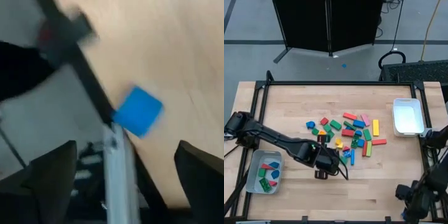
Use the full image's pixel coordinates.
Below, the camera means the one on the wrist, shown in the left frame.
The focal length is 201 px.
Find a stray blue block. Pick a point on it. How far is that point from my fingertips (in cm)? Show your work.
Where the fingertips would meet: at (128, 147), depth ≈ 10.9 cm
Stray blue block: at (138, 110), depth ≈ 16.8 cm
Forward = object depth - fingertip depth = 16.8 - 10.9 = 5.9 cm
Right of the fingertips ≈ 1.3 cm
Down from the fingertips ≈ -2.0 cm
Straight-line distance = sqrt(forward^2 + right^2 + down^2) = sqrt(5.9^2 + 1.3^2 + (-2.0)^2) = 6.4 cm
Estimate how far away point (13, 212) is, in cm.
4.7
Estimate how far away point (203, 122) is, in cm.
16.1
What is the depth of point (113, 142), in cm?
19.6
